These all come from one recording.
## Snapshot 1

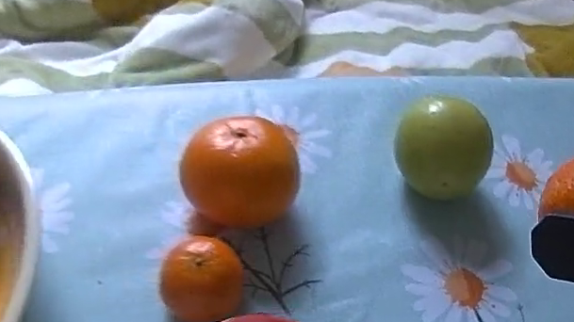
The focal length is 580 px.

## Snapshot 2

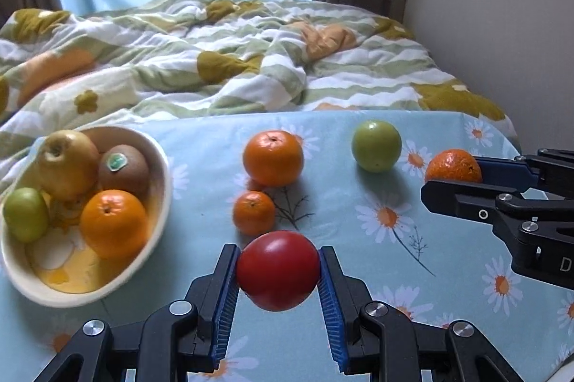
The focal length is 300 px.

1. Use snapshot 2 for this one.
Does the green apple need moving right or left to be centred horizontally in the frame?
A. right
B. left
B. left
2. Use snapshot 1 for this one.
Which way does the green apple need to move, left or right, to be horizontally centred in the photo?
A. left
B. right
A. left
